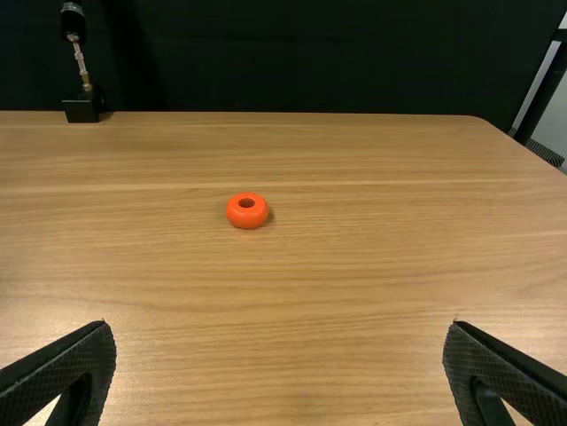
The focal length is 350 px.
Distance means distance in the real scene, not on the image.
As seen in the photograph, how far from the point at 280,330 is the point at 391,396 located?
0.087 m

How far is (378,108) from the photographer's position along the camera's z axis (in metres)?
0.744

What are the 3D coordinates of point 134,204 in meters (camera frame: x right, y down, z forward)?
(-0.156, -0.011, 0.374)

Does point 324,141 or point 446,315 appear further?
point 324,141

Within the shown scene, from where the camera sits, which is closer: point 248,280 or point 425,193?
point 248,280

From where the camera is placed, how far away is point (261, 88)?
0.699 meters

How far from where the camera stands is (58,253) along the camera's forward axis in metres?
0.310

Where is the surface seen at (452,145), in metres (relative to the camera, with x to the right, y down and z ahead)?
(0.275, -0.109, 0.538)

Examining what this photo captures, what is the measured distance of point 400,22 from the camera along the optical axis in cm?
64.7

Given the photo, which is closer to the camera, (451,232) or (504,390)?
(504,390)

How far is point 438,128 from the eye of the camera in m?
0.592

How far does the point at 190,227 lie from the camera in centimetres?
34.8

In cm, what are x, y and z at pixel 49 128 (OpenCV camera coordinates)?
(-34.3, -12.9, 51.1)

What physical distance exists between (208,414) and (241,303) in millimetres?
85

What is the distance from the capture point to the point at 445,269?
32.1 cm

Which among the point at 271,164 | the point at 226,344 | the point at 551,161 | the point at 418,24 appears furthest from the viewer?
the point at 551,161

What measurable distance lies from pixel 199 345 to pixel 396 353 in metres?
0.143

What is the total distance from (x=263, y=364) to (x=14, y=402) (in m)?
0.192

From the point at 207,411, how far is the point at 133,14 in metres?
0.658

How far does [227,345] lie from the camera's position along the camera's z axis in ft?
0.812

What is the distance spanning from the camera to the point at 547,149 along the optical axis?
172.0 centimetres

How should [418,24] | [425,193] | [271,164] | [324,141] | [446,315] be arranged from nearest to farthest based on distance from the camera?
[446,315], [425,193], [271,164], [324,141], [418,24]

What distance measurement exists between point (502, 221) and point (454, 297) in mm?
153
